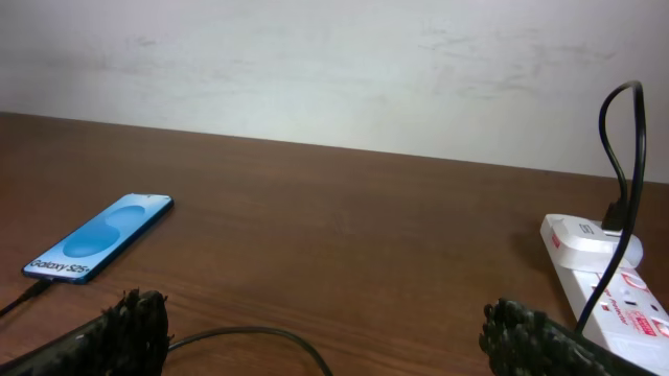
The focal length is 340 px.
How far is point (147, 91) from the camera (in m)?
0.692
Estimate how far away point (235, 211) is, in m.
0.448
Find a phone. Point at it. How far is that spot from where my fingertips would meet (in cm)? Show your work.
Where the fingertips would meet: pixel (330, 311), depth: about 9.5 cm
Phone: pixel (73, 261), depth: about 34.6 cm
Ahead = object depth - fingertip depth = 34.6 - 9.5 = 25.1 cm
Right of the fingertips: about -26.5 cm
Down from the fingertips: about 4.2 cm
Straight-line distance = sqrt(ahead^2 + right^2 + down^2) = sqrt(25.1^2 + (-26.5)^2 + 4.2^2) = 36.7 cm
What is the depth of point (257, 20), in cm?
57.6
